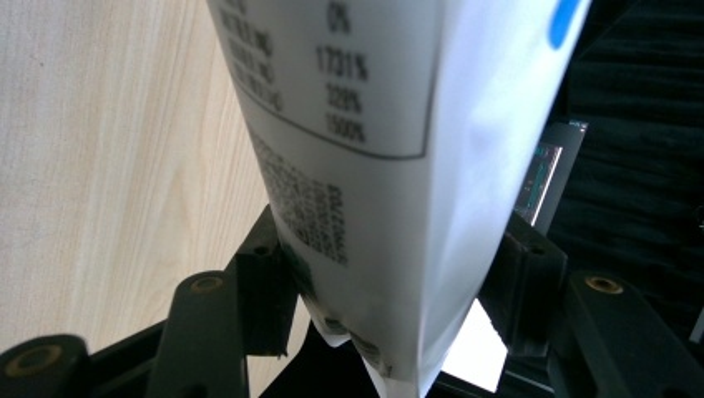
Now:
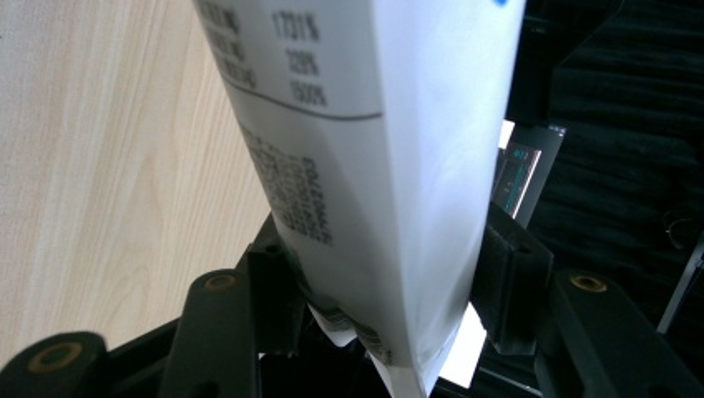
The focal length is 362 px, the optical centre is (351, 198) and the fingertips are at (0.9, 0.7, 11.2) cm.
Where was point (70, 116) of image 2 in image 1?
[105, 137]
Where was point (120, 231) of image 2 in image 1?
[152, 246]
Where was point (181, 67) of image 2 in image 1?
[207, 81]
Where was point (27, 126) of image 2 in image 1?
[67, 149]
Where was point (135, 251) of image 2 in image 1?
[166, 265]
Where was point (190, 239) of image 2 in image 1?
[217, 251]
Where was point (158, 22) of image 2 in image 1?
[185, 39]
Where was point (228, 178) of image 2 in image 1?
[253, 189]
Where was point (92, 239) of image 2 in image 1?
[126, 255]
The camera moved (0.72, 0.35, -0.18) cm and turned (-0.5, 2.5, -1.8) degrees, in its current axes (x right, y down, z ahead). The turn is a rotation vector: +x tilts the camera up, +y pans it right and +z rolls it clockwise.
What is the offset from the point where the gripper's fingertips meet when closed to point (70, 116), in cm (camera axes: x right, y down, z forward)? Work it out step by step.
Match in image 1: (105, 137)
Lens distortion: small
Corrected for the turn = (105, 137) rotated by (0.5, -2.5, 1.8) degrees = (83, 124)
Shift in x = 83 - 70 = 13 px
Pixels from centre = 83 - 351 = -268 px
Depth = (focal length · move right - pixels from centre · move ahead) / shift = (362 · 0.72 - (-268) · (-0.18)) / 13 = (260.64 - 48.24) / 13 = 212.4 / 13 = 16.3 cm
Right of the camera ≈ -12.8 cm
Down from the camera ≈ -3.8 cm
Offset = (right, down, depth) - fingertips = (-12.8, -3.8, 16.3) - (0.9, 0.7, 11.2) = (-13.7, -4.5, 5.1) cm
Is that point where the fingertips would close? no
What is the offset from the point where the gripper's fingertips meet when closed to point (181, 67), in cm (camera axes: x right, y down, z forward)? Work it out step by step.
Match in image 1: (207, 81)
Lens distortion: small
Corrected for the turn = (207, 81) rotated by (0.5, -2.5, 1.8) degrees = (192, 70)
Shift in x = 192 - 181 = 11 px
Pixels from centre = 192 - 351 = -159 px
Depth = (focal length · move right - pixels from centre · move ahead) / shift = (362 · 0.72 - (-159) · (-0.18)) / 11 = (260.64 - 28.62) / 11 = 232.02 / 11 = 21.1 cm
Right of the camera = (x - centre x) · depth / focal length = (181 - 351) · 21.1 / 362 = -9.9 cm
Down from the camera = (y - centre y) · depth / focal length = (67 - 198) · 21.1 / 362 = -7.6 cm
Offset = (right, down, depth) - fingertips = (-9.9, -7.6, 21.1) - (0.9, 0.7, 11.2) = (-10.8, -8.3, 9.9) cm
Is that point where the fingertips would close? no
